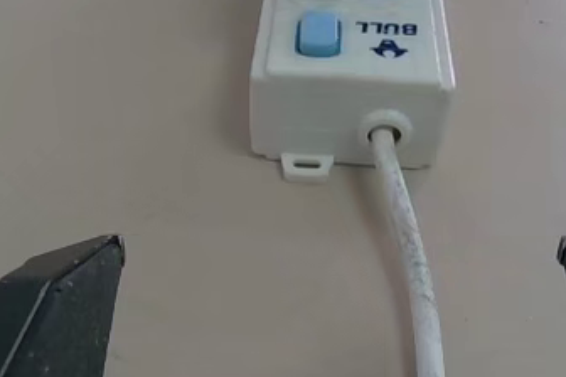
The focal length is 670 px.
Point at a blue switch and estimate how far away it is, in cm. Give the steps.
Pixel: (319, 27)
Edges: (297, 33), (341, 33)
Span in the image = 341 - 297 = 44 px
Physical span ≈ 1.2 cm
Distance = focal length · physical span / span in the image = 670 · 1.2 / 44 = 18.3 cm
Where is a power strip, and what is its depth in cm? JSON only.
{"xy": [352, 64], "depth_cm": 18.2}
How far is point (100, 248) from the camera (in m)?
0.094
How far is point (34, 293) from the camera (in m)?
0.074
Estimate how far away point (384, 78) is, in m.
0.179
